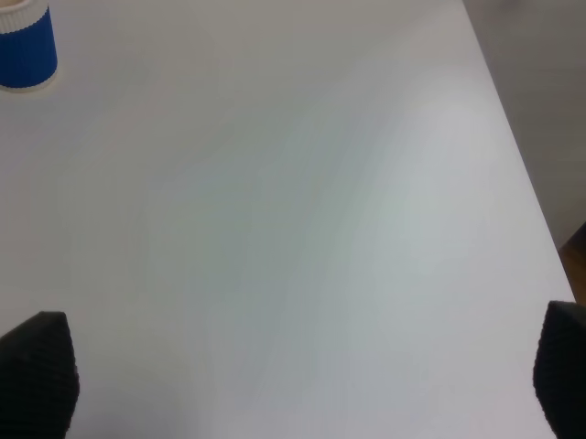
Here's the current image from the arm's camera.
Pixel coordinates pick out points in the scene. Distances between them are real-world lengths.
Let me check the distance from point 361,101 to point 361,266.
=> About 17.5cm.
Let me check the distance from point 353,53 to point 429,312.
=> About 27.6cm.
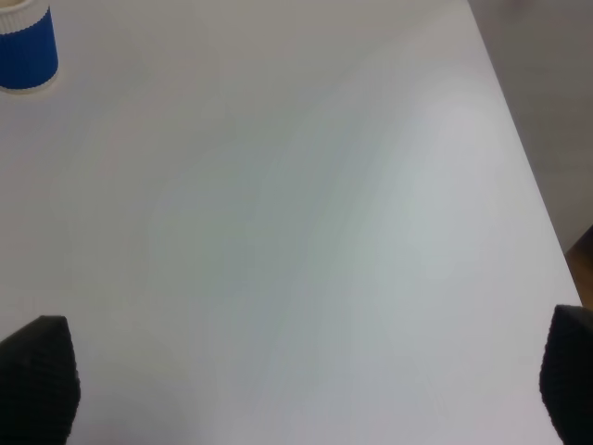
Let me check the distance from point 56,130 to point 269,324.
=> About 21.1cm.
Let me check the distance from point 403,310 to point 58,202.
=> About 23.6cm.
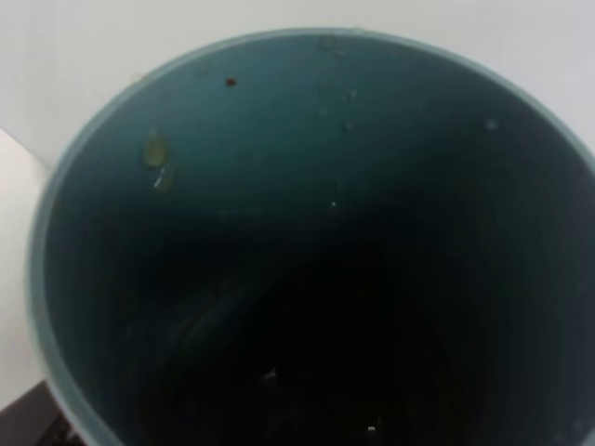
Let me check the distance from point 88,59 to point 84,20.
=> About 2.8cm.
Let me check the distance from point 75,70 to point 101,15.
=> About 5.4cm.
